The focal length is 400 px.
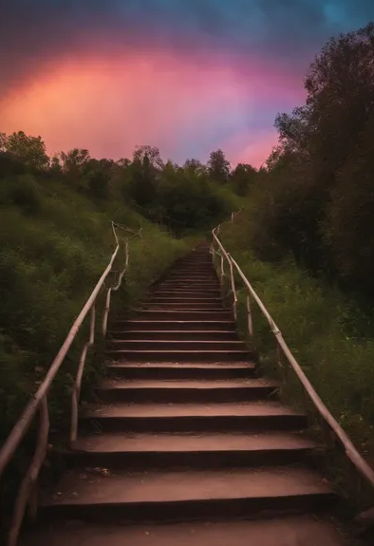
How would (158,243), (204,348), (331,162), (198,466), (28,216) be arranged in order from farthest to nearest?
(158,243) → (28,216) → (331,162) → (204,348) → (198,466)

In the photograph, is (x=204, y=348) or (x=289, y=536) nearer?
(x=289, y=536)

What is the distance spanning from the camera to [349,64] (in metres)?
10.5

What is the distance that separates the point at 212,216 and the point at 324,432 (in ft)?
89.8

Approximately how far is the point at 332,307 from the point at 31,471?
6.14 meters

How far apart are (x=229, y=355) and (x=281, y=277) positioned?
436 centimetres

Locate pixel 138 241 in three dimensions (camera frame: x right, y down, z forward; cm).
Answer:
(-177, -113, 1466)

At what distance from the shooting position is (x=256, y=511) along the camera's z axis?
3249mm

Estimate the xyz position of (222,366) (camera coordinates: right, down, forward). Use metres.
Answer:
(0.51, 1.32, 5.70)

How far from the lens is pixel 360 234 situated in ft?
25.3

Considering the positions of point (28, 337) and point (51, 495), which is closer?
point (51, 495)

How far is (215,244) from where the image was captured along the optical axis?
1483 centimetres

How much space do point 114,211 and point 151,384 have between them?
17475 mm

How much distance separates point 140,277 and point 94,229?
5193 millimetres

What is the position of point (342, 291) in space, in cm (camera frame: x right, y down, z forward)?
(343, 42, 888)

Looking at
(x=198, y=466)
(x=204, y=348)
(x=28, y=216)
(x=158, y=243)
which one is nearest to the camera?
(x=198, y=466)

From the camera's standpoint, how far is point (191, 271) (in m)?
12.7

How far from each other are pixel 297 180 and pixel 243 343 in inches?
265

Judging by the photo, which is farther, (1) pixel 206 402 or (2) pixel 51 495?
(1) pixel 206 402

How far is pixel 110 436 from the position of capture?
162 inches

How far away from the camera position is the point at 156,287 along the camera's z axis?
398 inches

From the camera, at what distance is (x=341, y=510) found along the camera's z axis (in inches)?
127

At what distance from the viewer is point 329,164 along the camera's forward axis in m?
10.2
